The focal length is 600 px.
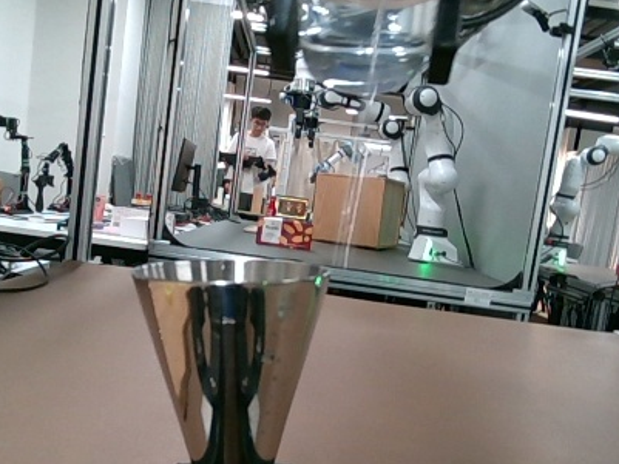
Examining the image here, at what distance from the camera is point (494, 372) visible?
79.4 cm

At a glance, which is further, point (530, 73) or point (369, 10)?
point (530, 73)

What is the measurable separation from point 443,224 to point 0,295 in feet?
6.618

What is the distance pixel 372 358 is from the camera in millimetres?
776

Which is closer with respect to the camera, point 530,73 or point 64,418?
point 64,418

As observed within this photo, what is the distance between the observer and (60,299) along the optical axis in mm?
849

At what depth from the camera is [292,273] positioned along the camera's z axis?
5.54 inches

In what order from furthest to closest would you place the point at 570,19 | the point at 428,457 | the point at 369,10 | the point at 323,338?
the point at 570,19 > the point at 323,338 > the point at 428,457 > the point at 369,10

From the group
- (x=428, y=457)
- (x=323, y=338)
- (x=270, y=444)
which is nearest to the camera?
(x=270, y=444)

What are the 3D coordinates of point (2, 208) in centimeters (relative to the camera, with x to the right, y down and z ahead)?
(-119.5, -9.1, 225.7)

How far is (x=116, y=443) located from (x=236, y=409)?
1.088 feet

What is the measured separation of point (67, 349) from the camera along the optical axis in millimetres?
618

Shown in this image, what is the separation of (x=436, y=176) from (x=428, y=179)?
4.4cm

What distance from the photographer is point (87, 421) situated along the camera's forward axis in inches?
17.28

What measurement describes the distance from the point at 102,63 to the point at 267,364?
1.220 meters

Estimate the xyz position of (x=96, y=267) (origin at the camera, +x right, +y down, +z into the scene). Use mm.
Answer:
(-435, 72, 1191)

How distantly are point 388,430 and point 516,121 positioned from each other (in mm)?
1979

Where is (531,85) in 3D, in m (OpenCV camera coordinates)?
(0.775, -0.510, 2.184)

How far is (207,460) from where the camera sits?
0.129 m

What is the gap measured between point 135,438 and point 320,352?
0.369 meters

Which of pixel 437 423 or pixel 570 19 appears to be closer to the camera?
pixel 437 423

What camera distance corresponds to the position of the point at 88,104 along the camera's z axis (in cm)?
119.8

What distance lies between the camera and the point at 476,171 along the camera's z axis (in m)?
2.634
